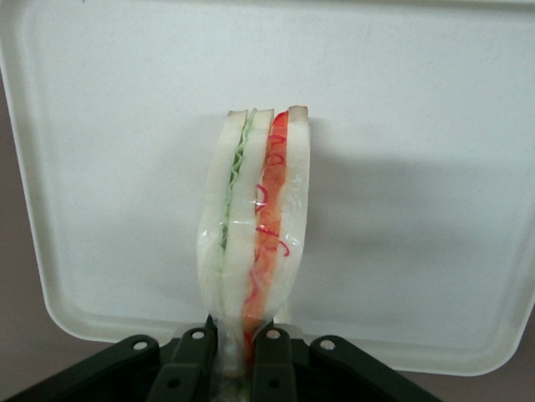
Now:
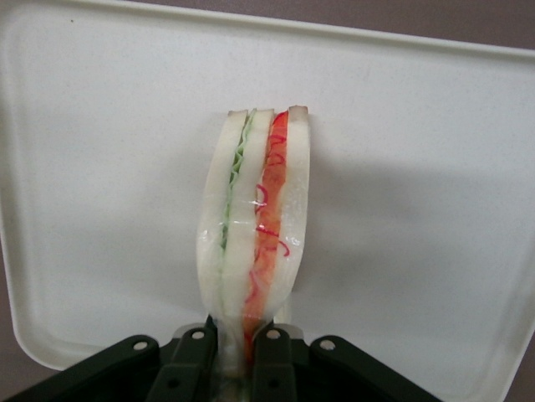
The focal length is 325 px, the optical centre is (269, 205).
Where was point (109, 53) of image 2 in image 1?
[120, 29]
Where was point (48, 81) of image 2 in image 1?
[65, 61]
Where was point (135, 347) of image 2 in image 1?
on the gripper
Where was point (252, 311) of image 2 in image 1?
moved
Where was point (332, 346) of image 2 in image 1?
on the gripper
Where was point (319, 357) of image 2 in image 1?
on the gripper
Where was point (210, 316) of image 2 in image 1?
on the gripper
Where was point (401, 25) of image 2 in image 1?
out of view
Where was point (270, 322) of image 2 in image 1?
on the gripper
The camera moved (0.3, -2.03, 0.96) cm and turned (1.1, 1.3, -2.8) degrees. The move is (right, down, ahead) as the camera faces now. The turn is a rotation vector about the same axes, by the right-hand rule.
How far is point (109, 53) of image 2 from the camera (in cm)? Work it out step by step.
In image 1: (120, 29)
Lens distortion: small
Corrected for the turn = (120, 29) rotated by (-1.1, -1.3, 2.8) degrees = (121, 28)
Disparity in y = 28 − 53 = -25 px
Pixels from centre = 28 − 205 = -177 px
Depth = (focal length × move down − pixels from centre × move ahead) ÷ disparity = (325 × (-2.03) − (-177) × 0.96) ÷ (-25) = (-659.75 − (-169.92)) ÷ (-25) = -489.83 ÷ (-25) = 19.6 cm
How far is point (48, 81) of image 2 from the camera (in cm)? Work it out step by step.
In image 1: (65, 61)
Lens distortion: small
Corrected for the turn = (65, 61) rotated by (-1.1, -1.3, 2.8) degrees = (64, 56)
Disparity in y = 56 − 81 = -25 px
Pixels from centre = 56 − 205 = -149 px
Depth = (focal length × move down − pixels from centre × move ahead) ÷ disparity = (325 × (-2.03) − (-149) × 0.96) ÷ (-25) = (-659.75 − (-143.04)) ÷ (-25) = -516.71 ÷ (-25) = 20.7 cm
